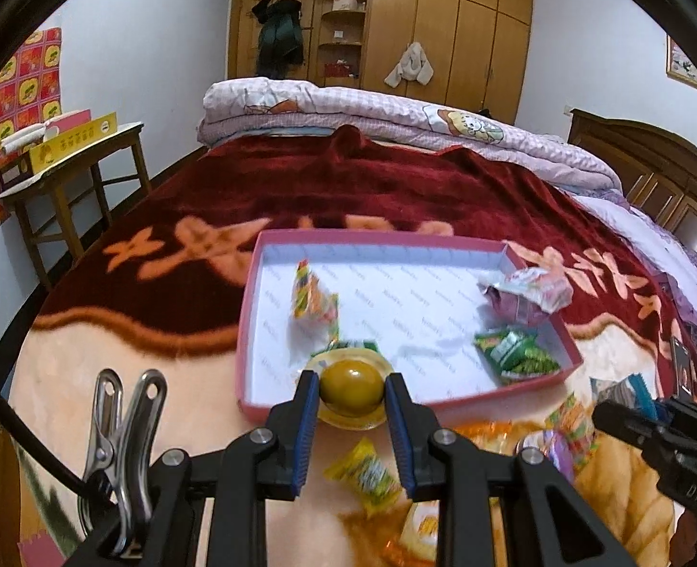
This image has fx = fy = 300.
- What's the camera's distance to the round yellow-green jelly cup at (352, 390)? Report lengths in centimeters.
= 11.0
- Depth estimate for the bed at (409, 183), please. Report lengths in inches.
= 21.6
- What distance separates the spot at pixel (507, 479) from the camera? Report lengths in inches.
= 2.3
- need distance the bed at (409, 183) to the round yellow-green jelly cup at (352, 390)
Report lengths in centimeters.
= 51.5
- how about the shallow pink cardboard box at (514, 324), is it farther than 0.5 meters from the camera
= nope
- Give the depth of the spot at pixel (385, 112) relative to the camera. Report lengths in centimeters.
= 88.5
